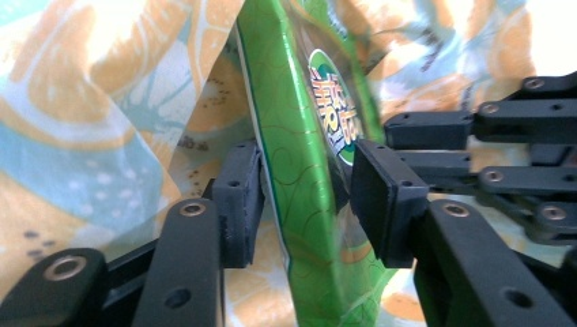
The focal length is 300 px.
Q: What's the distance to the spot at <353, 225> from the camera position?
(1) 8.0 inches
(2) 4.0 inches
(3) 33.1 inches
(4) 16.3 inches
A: 2
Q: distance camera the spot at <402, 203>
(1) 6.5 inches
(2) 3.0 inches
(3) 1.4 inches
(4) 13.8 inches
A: 2
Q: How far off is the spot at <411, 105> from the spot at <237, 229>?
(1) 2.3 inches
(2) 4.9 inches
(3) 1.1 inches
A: 2
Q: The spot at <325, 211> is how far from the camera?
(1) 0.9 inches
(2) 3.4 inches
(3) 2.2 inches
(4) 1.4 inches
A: 2
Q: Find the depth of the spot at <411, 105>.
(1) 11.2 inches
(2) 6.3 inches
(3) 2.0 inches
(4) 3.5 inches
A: 2
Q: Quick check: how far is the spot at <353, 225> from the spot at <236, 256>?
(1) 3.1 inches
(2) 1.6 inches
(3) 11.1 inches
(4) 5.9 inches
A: 2
